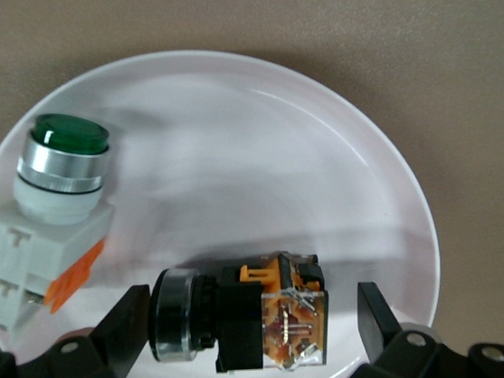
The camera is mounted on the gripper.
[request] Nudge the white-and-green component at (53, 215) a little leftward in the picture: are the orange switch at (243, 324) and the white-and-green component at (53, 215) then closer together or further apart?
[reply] Further apart.
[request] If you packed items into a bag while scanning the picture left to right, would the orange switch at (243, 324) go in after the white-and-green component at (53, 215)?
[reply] Yes.
